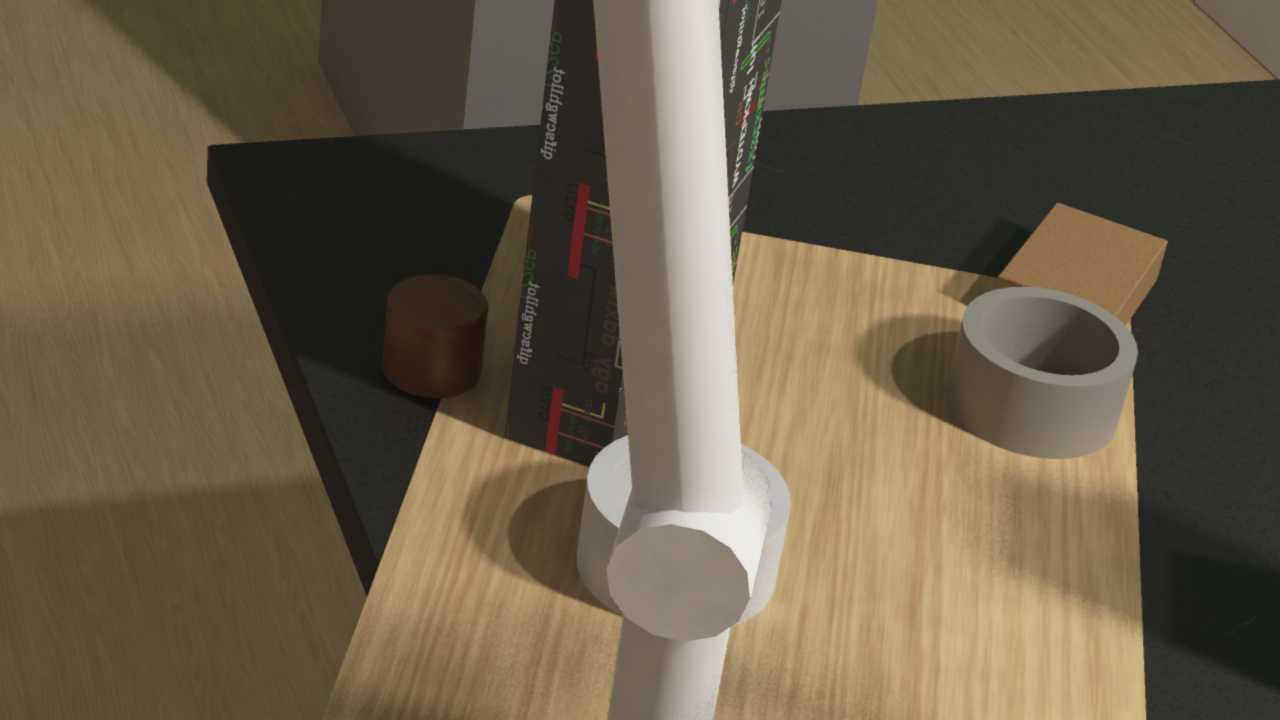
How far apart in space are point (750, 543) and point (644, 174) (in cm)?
15.9

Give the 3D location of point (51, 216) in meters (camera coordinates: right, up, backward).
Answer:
(-0.620, 0.151, -2.655)

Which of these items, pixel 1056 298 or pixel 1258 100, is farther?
pixel 1258 100

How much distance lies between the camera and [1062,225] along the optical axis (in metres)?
1.505

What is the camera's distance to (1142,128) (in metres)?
1.687

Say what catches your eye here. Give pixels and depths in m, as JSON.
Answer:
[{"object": "box", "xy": [1088, 260], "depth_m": 1.475}]

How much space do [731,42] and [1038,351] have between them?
11.14 inches

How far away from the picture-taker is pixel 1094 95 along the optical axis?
1.719m

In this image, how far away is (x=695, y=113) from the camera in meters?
0.838

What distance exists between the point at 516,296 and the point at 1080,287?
0.324 metres

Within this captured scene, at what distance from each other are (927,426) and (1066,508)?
92 mm

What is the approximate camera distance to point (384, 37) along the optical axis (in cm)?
270.0

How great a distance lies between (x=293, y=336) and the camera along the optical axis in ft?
4.468

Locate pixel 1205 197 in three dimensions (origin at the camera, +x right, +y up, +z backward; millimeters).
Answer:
(363, 104, -1618)

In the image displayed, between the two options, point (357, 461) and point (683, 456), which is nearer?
point (683, 456)

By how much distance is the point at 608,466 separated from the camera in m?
1.218

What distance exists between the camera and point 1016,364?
4.388 feet
